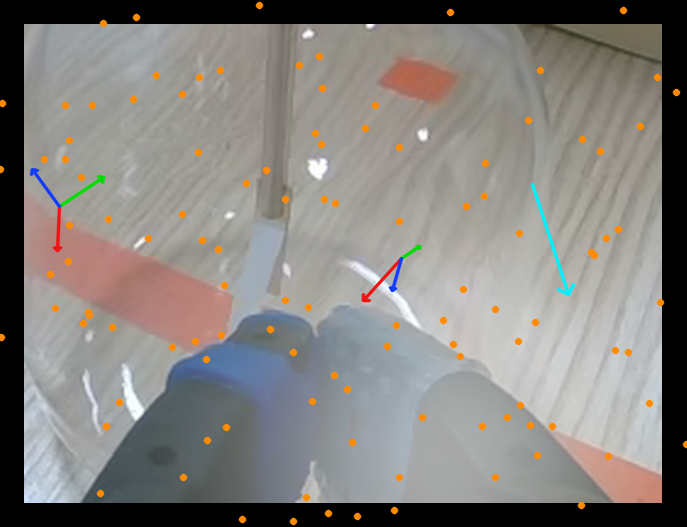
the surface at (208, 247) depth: 217 millimeters
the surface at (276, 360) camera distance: 109 millimeters
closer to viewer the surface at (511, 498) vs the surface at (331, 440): the surface at (511, 498)
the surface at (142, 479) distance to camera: 86 millimeters
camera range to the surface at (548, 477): 90 millimeters
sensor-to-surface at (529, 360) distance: 216 millimeters
